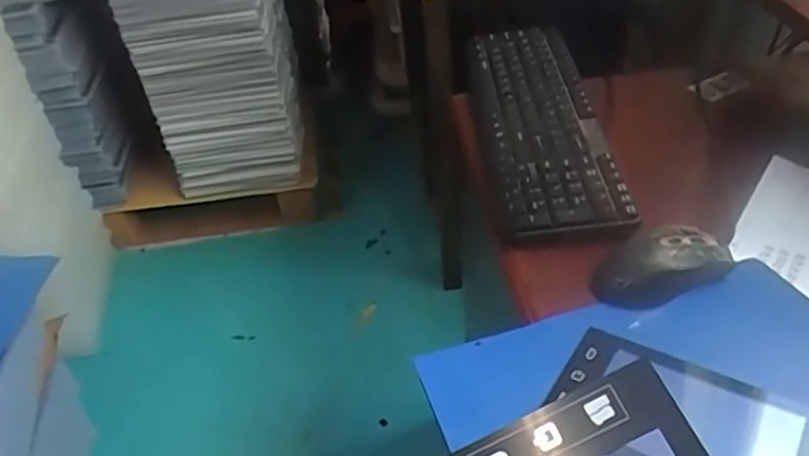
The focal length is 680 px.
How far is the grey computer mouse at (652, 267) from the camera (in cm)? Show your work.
Opposite edges: (592, 293), (718, 240)
True size ≈ 11.3 cm
Apparent size = √((718 − 592)² + (293 − 240)²) = 137 px
Distance from the camera = focal length × true size / apparent size = 680 × 11.3 / 137 = 56.1 cm
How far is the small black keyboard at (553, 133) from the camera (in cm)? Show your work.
Opposite edges: (514, 30), (573, 231)
True size ≈ 22.9 cm
Apparent size = √((573 − 514)² + (231 − 30)²) = 209 px
Distance from the camera = focal length × true size / apparent size = 680 × 22.9 / 209 = 74.5 cm
